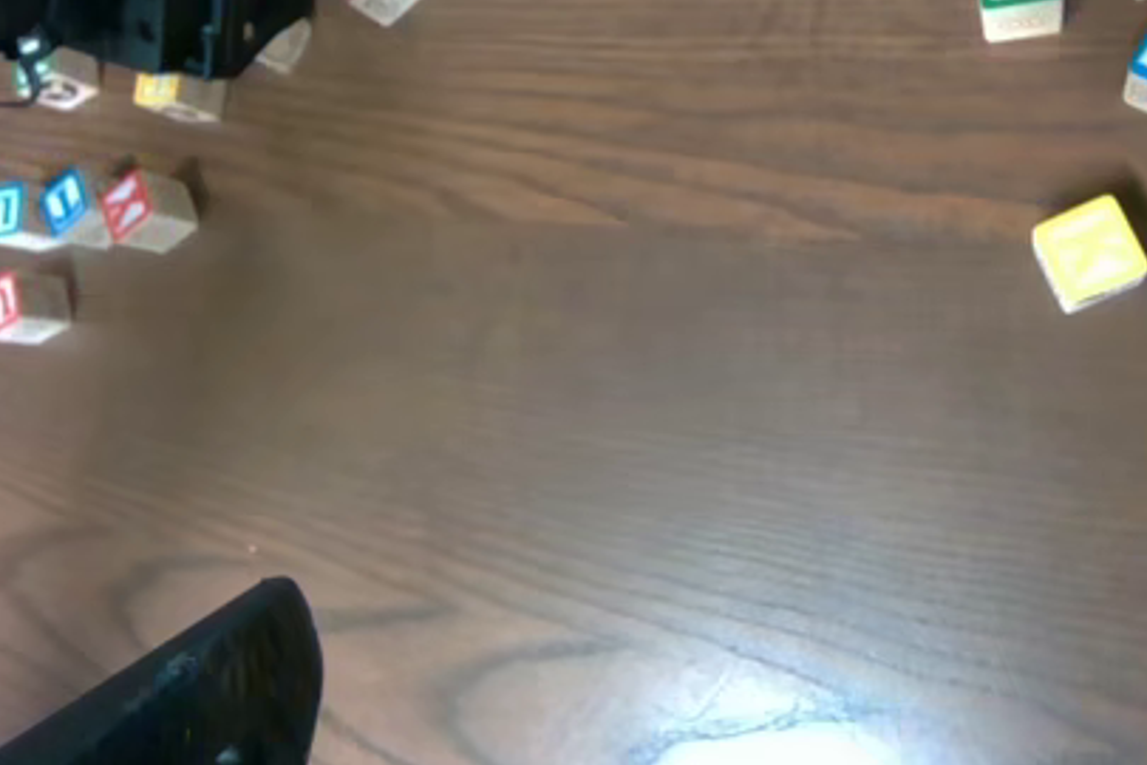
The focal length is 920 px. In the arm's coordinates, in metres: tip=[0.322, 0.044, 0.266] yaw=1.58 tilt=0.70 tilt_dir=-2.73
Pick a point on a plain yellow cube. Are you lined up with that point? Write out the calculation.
Plain yellow cube: at (1088, 245)
Where the gripper would land, going straight down: (940, 532)
Gap right in the picture ≈ 0.059 m
Gap up in the picture ≈ 0.099 m
Picture right, in the arm's axes = (cos(yaw), sin(yaw)) = (cos(1.58), sin(1.58)) = (-0.009, 1.000)
Picture up, in the arm's axes = (-sin(yaw), cos(yaw)) = (-1.000, -0.009)
Move = gap right * picture right + gap up * picture up = 0.059 * (-0.009, 1.000) + 0.099 * (-1.000, -0.009) = (-0.100, 0.058) m
New position = tip + move = (0.322, 0.044) + (-0.100, 0.058) = (0.222, 0.102) m
Distance to move = sqrt((-0.100)^2 + 0.058^2) = 0.116 m
Lined up (within 0.02 m)? 0.116 >= 0.02, so no
